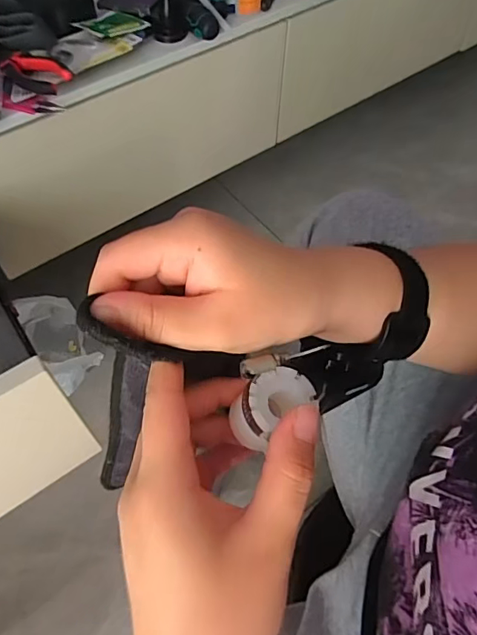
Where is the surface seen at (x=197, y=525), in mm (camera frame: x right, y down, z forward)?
(-16, 71, 176)

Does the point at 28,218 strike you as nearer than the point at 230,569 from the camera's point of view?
No

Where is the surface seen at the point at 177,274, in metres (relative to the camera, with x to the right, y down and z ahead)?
(-0.027, -0.020, 0.202)

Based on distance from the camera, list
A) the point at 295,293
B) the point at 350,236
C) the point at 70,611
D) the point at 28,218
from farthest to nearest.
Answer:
the point at 70,611
the point at 28,218
the point at 350,236
the point at 295,293

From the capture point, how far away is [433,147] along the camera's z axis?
46.12 inches

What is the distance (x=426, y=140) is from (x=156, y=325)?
3.896ft

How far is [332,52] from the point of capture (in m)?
0.754

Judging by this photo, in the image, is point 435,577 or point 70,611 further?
point 70,611

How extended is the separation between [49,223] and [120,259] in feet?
1.701

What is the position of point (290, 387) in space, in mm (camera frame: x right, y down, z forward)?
(22, 28, 216)

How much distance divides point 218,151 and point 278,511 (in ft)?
2.206

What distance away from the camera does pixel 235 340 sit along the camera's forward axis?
208 millimetres

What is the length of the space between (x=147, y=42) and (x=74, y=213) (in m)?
0.253

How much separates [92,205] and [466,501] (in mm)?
609

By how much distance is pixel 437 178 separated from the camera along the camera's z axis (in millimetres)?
1119

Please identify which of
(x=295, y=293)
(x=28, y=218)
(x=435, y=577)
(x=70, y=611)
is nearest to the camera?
(x=295, y=293)

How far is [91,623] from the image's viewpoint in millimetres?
699

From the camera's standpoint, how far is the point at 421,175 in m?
1.157

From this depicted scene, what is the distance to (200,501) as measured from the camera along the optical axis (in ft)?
0.599

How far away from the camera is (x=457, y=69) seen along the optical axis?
1.209 metres

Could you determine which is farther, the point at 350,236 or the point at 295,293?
the point at 350,236

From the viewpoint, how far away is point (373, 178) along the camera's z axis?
115.0 cm

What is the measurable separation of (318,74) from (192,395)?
726 mm
